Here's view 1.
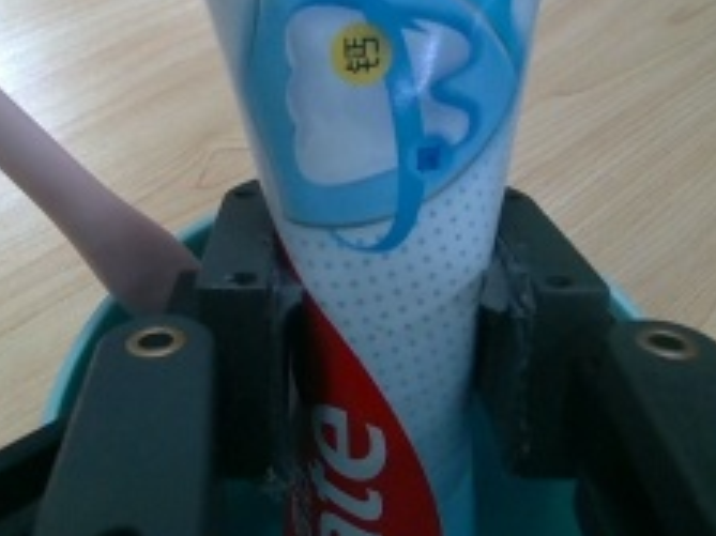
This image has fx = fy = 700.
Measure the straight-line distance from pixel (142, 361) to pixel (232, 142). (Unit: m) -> 0.20 m
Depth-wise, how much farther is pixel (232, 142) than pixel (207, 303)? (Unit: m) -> About 0.18 m further away.
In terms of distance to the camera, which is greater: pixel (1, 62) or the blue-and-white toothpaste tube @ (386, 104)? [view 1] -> Pixel (1, 62) is further.
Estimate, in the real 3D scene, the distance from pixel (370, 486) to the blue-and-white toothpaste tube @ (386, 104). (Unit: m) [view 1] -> Approximately 0.05 m.
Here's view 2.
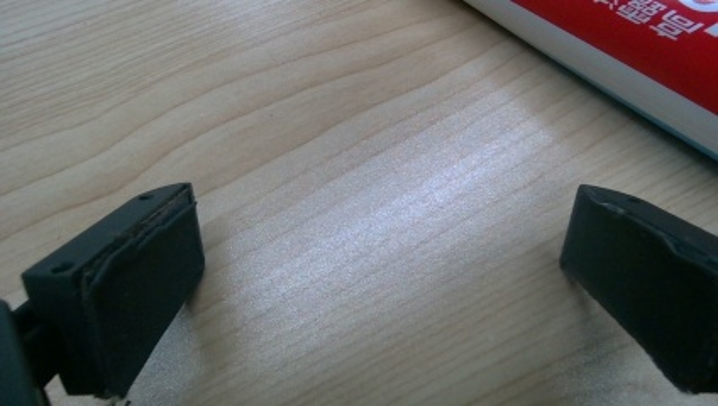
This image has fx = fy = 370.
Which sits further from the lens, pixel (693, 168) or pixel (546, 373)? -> Probably pixel (693, 168).
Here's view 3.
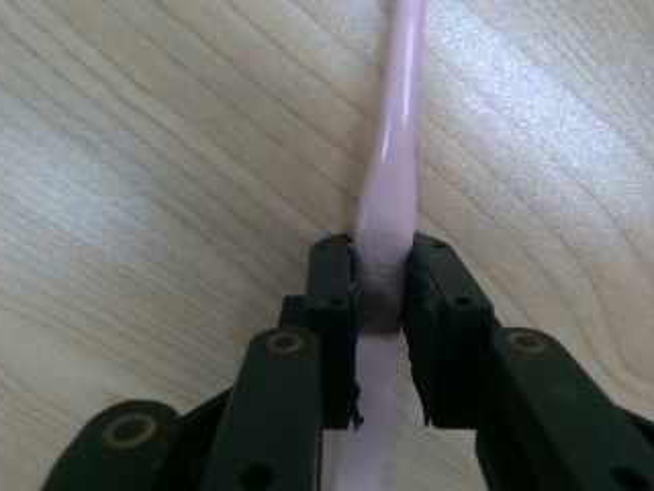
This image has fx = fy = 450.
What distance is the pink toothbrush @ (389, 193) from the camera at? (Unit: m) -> Looks like 0.09 m.
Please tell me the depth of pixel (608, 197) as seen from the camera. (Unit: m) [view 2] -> About 0.07 m from the camera.
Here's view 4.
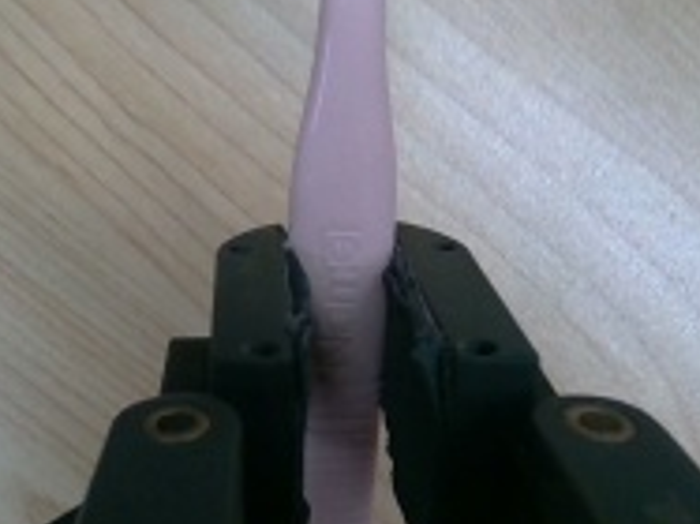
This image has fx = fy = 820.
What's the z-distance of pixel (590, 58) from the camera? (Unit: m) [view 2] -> Estimated at 0.11 m.
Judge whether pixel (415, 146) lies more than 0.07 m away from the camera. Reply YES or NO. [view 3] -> YES
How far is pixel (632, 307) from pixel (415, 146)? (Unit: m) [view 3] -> About 0.07 m, straight-line.
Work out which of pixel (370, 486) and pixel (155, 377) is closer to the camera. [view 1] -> That's pixel (155, 377).
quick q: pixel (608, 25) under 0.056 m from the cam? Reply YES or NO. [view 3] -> NO
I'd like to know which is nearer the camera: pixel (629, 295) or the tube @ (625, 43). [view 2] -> Closer: pixel (629, 295)
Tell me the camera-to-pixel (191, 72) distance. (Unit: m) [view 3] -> Somewhere near 0.10 m.
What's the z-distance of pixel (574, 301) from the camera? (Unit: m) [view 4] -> Pixel (574, 301) sits about 0.17 m away.
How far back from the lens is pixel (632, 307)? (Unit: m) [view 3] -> Looks like 0.11 m.
